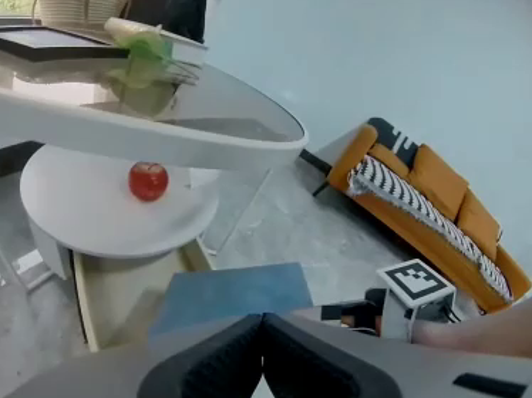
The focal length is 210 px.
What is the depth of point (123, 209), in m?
0.372
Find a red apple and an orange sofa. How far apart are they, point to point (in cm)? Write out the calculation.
Red apple: at (148, 179), depth ≈ 38.7 cm
Orange sofa: at (435, 196), depth ≈ 133.8 cm
Gap in the image plane ≈ 151.0 cm
Depth gap = 133.8 - 38.7 = 95.1 cm
Distance = √(gap in the image plane² + depth gap²) = √(151.0² + 95.1²) = 178.5 cm
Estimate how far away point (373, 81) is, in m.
1.467
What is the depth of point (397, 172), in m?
1.435
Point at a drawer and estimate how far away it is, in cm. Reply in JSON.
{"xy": [111, 293], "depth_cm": 34.9}
